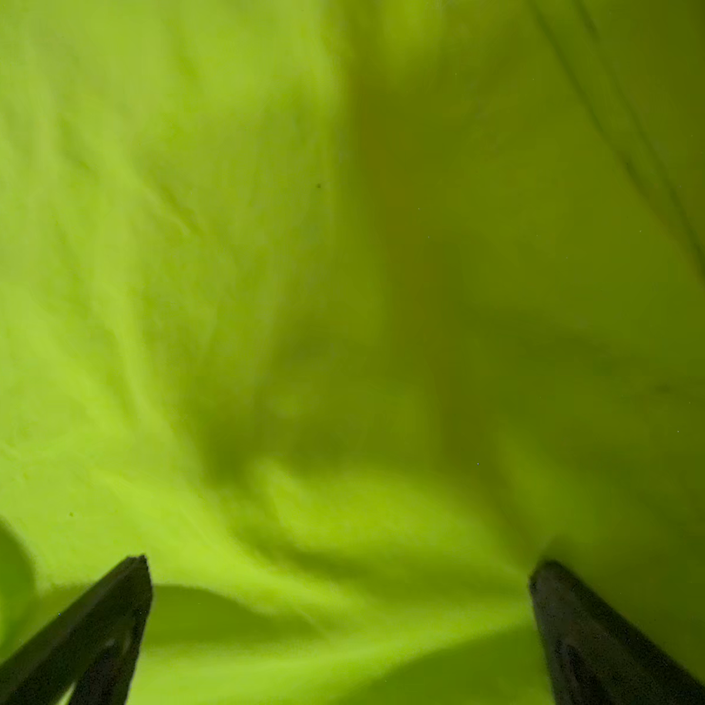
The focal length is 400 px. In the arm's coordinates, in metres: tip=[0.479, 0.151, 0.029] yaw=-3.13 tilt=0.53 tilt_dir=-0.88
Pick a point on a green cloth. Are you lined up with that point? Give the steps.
Green cloth: pixel (341, 304)
Where the gripper would land: (360, 546)
Error right in the picture ≈ -0.005 m
Error up in the picture ≈ 0.062 m
Picture right, in the arm's axes = (cos(yaw), sin(yaw)) = (cos(-3.13), sin(-3.13)) = (-1.000, -0.012)
Picture up, in the arm's axes = (-sin(yaw), cos(yaw)) = (0.012, -1.000)
Move = error right × picture right + error up × picture up = -0.005 × (-1.000, -0.012) + 0.062 × (0.012, -1.000) = (0.006, -0.062) m
Goal = tip + move = (0.479, 0.151) + (0.006, -0.062) = (0.485, 0.089) m
Distance to move = √(0.006² + (-0.062)²) = 0.062 m
Lined up (within 0.02 m)? 0.062 ≥ 0.02, so no
